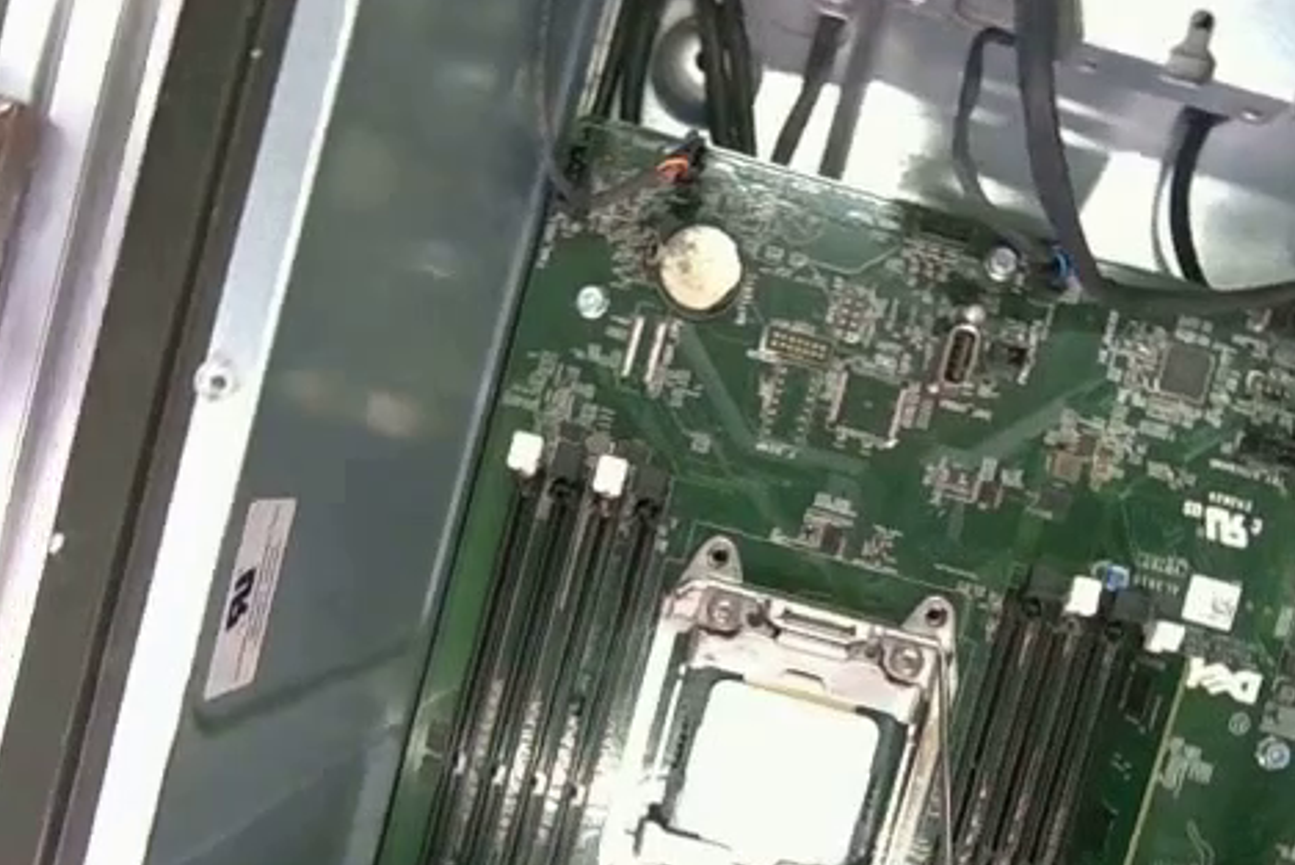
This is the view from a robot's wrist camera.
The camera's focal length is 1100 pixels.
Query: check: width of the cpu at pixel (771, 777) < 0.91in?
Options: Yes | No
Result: No
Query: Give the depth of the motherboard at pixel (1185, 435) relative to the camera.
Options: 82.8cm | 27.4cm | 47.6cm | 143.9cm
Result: 27.4cm
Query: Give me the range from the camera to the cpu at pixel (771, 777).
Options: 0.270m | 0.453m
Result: 0.270m
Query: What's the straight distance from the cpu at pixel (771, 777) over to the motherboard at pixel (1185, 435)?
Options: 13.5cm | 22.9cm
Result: 13.5cm
